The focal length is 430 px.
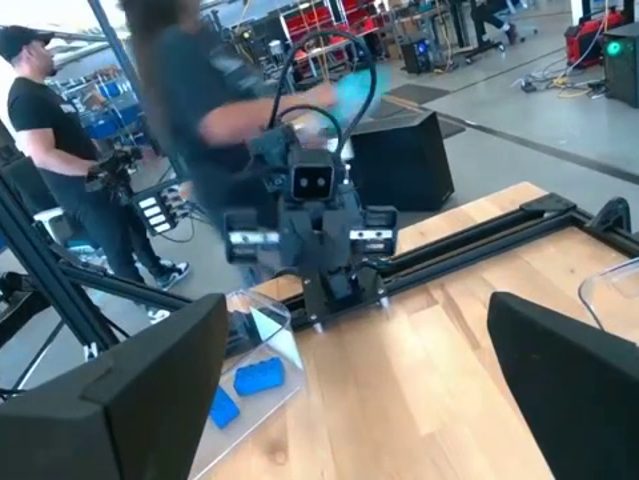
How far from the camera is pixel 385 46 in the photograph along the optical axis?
5.334m

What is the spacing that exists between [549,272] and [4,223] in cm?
71.8

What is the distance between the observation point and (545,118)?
3462mm

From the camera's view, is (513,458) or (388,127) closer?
(513,458)

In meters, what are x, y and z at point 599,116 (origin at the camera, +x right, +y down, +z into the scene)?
(2.075, -0.912, 3.120)

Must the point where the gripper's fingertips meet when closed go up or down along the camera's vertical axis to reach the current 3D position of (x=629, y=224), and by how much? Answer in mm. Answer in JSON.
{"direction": "up", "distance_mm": 40}

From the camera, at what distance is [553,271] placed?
0.581 metres

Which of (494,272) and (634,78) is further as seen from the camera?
(634,78)

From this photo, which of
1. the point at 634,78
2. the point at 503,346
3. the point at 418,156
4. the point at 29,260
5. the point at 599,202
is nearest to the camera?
the point at 503,346

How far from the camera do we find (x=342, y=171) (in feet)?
1.527

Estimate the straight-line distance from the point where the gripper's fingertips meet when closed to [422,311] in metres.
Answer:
0.520

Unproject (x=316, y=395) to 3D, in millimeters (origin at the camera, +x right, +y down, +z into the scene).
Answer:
(-4, 193, 537)

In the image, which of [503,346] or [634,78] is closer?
[503,346]

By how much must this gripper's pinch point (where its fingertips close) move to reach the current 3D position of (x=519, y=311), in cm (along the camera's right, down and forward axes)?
(3.2, -0.2, -1.5)

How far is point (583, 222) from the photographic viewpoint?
62.7cm

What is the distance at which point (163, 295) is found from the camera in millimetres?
624

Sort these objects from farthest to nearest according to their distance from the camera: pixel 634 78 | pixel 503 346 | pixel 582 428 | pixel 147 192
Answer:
pixel 634 78
pixel 147 192
pixel 503 346
pixel 582 428

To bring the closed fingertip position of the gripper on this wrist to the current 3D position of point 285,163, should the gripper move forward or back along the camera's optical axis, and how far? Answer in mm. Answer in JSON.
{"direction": "forward", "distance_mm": 378}

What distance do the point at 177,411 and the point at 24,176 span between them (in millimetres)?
3221

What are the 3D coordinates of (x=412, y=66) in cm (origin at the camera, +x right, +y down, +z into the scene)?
(119.5, -224.2, 550.2)

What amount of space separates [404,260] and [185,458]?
2.086 ft

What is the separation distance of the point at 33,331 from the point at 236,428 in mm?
3380

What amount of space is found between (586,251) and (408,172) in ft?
6.812

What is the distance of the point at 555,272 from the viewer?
57.6 centimetres

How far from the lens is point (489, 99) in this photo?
173.88 inches

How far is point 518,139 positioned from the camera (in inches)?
129.20

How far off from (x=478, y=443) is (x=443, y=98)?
201.34 inches
